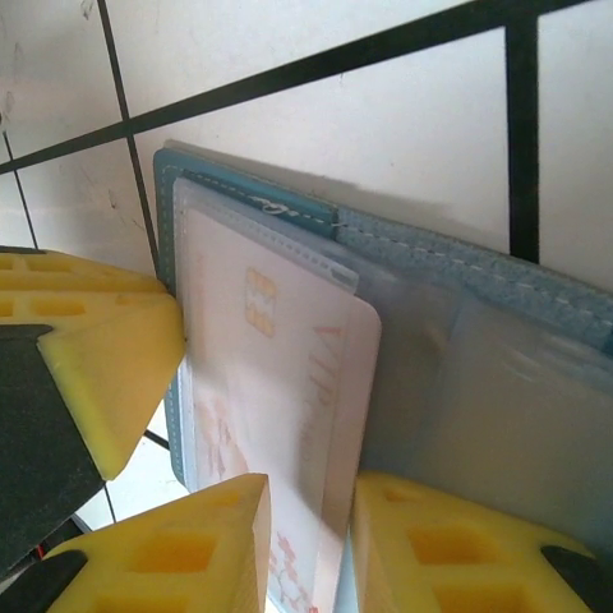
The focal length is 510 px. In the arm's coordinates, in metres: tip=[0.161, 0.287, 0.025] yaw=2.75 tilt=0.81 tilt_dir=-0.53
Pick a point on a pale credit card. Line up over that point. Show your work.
Pale credit card: at (282, 344)
Spot straight below the gripper: (315, 493)
Error right in the image ≈ -0.008 m
Error up in the image ≈ 0.028 m
Image right, in the arm's axes = (cos(yaw), sin(yaw)) = (cos(2.75), sin(2.75)) = (-0.924, 0.382)
Image up, in the arm's axes = (-sin(yaw), cos(yaw)) = (-0.382, -0.924)
Move = error right × image right + error up × image up = -0.008 × (-0.924, 0.382) + 0.028 × (-0.382, -0.924) = (-0.003, -0.029) m
Target = tip + move = (0.161, 0.287) + (-0.003, -0.029) = (0.158, 0.258) m
Distance to move = √((-0.003)² + (-0.029)²) = 0.029 m
Lined up before moving (within 0.02 m)? 0.029 ≥ 0.02, so no
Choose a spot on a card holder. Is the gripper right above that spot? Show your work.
Card holder: at (535, 396)
Spot straight below the gripper: (315, 493)
Error right in the image ≈ 0.033 m
Error up in the image ≈ 0.031 m
Image right, in the arm's axes = (cos(yaw), sin(yaw)) = (cos(2.75), sin(2.75)) = (-0.924, 0.382)
Image up, in the arm's axes = (-sin(yaw), cos(yaw)) = (-0.382, -0.924)
Move = error right × image right + error up × image up = 0.033 × (-0.924, 0.382) + 0.031 × (-0.382, -0.924) = (-0.042, -0.016) m
Target = tip + move = (0.161, 0.287) + (-0.042, -0.016) = (0.119, 0.271) m
Distance to move = √((-0.042)² + (-0.016)²) = 0.045 m
Lined up (within 0.02 m)? 0.045 ≥ 0.02, so no
